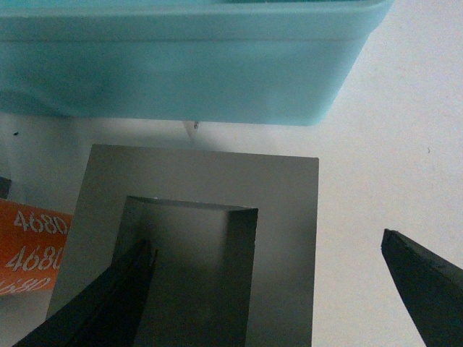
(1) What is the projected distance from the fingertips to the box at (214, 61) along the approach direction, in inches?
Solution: Something like 2.1 inches.
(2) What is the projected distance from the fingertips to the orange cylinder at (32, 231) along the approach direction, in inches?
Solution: Something like 1.1 inches.
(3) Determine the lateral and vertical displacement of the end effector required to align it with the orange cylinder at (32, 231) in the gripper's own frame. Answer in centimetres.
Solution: It's 10.3 centimetres left and 2.1 centimetres down.
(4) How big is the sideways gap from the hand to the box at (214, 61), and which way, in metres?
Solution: It's 0.015 metres left.
